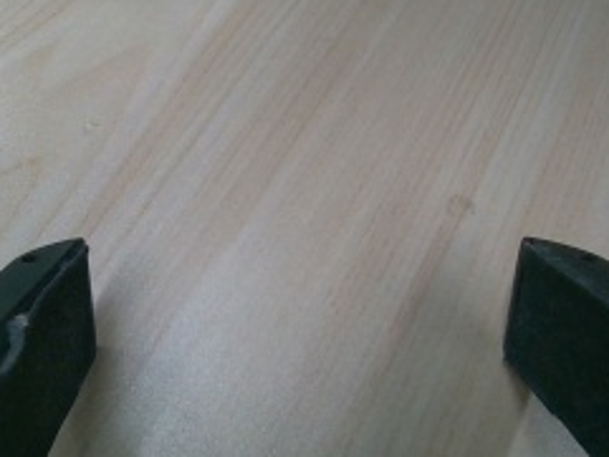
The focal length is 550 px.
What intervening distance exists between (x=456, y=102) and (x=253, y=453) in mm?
95

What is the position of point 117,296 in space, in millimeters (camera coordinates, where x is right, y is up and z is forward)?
(-37, -14, 105)

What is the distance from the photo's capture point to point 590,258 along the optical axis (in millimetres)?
85

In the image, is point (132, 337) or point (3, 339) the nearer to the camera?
point (3, 339)

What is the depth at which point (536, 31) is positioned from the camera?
0.155m

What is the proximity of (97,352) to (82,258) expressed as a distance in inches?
1.00

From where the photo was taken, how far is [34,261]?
78mm

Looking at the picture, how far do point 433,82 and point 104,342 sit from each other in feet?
0.327

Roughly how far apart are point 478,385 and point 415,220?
0.036m

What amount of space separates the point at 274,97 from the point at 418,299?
60 millimetres

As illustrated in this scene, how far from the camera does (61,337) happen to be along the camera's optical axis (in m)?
0.076

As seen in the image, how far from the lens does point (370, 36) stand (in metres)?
0.148

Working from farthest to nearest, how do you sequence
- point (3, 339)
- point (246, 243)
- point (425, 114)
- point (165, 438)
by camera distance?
point (425, 114) > point (246, 243) > point (165, 438) > point (3, 339)

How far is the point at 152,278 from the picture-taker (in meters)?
0.108

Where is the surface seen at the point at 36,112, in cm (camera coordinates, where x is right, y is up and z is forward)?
(-6.5, 2.8, 12.6)

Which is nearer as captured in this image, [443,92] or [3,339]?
[3,339]

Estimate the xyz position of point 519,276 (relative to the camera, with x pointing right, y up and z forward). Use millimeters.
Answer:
(34, -8, 91)

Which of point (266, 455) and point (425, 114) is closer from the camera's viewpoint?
point (266, 455)

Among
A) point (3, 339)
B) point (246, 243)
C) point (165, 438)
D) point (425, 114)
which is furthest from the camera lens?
point (425, 114)

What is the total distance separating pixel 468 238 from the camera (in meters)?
0.119

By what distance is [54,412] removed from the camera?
0.237 ft

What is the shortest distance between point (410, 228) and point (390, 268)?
0.011m

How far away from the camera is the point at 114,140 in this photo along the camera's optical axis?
12.4cm
